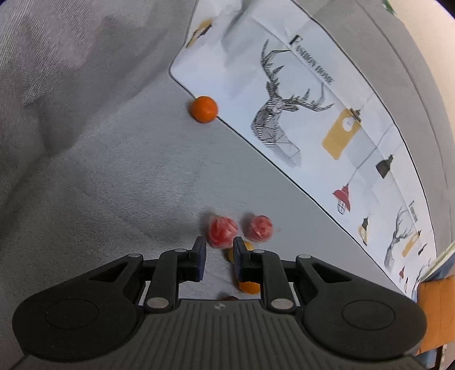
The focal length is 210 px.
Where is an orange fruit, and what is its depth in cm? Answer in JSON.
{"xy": [204, 108], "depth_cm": 26.0}
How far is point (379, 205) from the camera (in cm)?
47.1
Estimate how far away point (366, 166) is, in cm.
42.6
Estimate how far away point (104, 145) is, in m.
0.182
